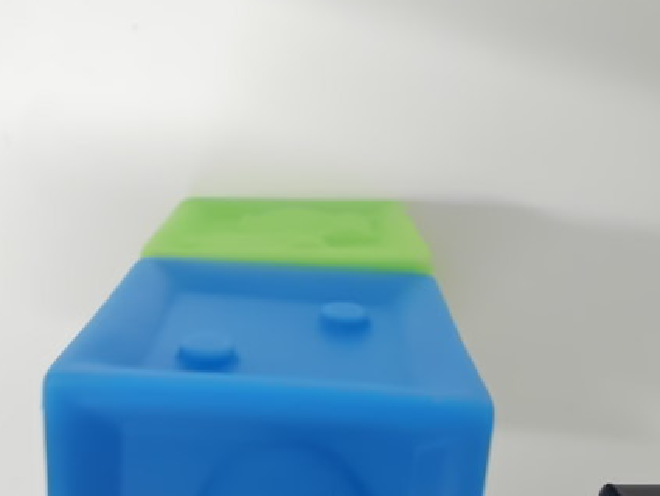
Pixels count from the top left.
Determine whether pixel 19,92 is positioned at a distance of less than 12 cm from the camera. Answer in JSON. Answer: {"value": false}
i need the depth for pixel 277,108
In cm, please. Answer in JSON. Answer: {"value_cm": 18.8}
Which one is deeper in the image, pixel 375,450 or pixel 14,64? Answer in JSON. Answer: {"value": "pixel 14,64"}
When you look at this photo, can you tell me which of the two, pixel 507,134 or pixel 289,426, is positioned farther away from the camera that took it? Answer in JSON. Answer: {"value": "pixel 507,134"}
